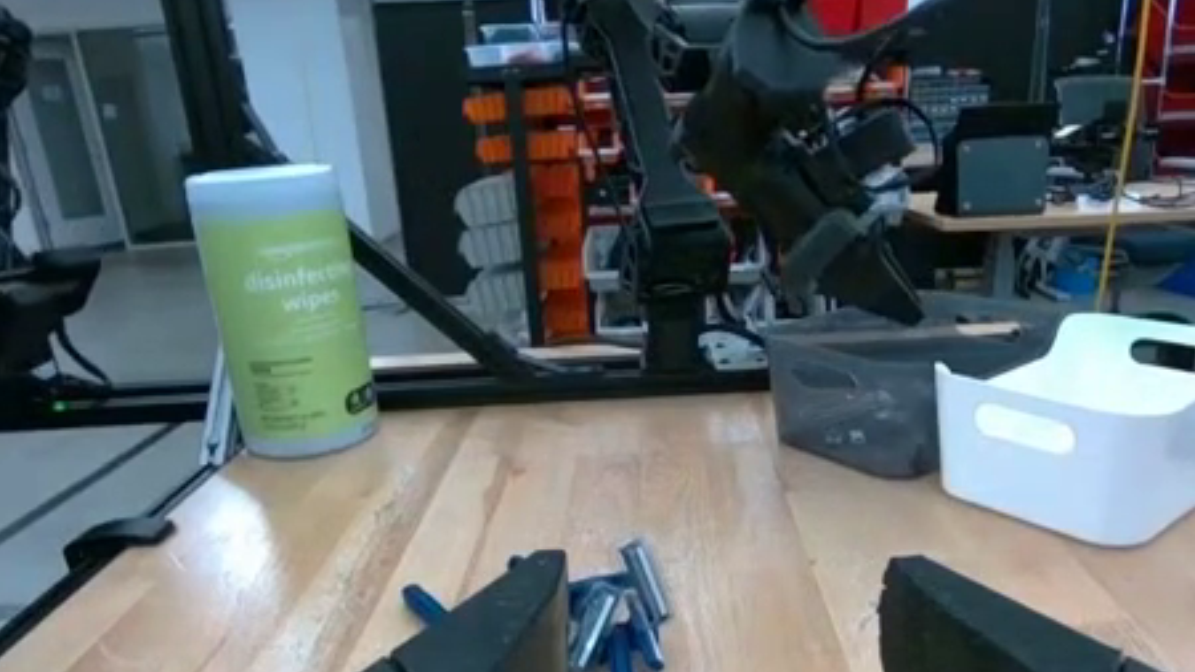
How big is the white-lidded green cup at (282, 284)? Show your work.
Physical size ≈ 21.0 cm
Opposite edges: (257, 167), (320, 453)
Size in the image = √((320 - 257)² + (453 - 167)²) = 293 px
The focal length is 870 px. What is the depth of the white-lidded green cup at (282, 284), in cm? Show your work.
Distance = focal length · physical size / size in the image = 870 · 21.0 / 293 = 62.4 cm
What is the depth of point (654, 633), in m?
0.400
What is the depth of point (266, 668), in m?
0.412
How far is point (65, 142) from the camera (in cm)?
471.2
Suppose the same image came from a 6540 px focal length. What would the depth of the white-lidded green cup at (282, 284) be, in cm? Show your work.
Distance = focal length · physical size / size in the image = 6540 · 21.0 / 293 = 468.7 cm
